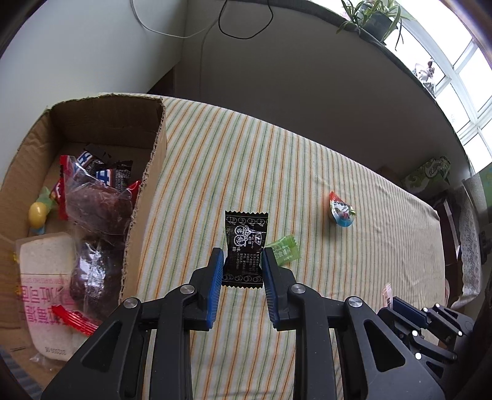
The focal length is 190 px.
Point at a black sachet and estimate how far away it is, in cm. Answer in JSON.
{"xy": [245, 228], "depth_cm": 11.7}
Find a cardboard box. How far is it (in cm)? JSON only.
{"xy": [127, 124], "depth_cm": 15.0}
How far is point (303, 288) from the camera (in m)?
0.077
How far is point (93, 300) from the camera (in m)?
0.075
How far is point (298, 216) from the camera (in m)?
0.193
